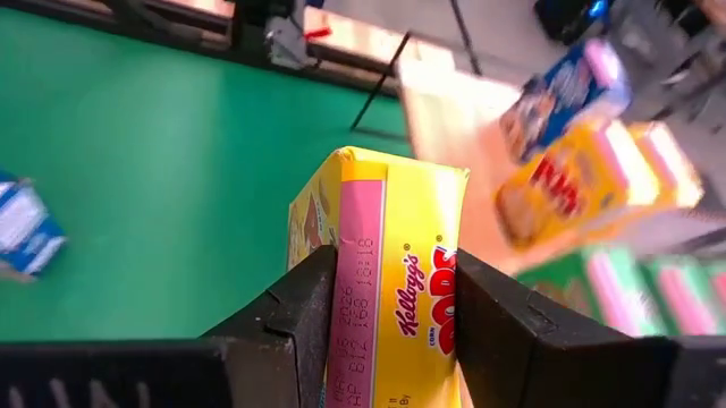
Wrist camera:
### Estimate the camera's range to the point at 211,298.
0.373 m.

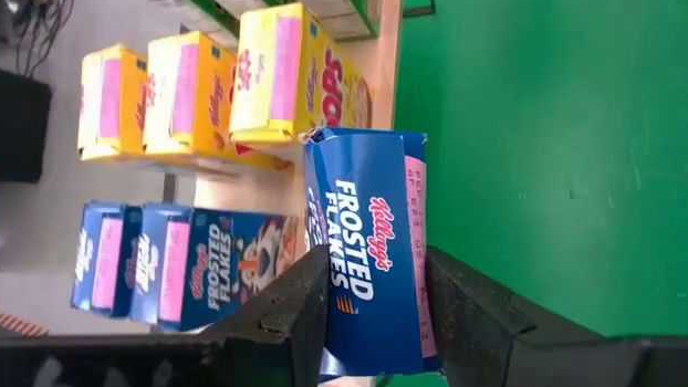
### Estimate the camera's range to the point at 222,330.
0.059 m.

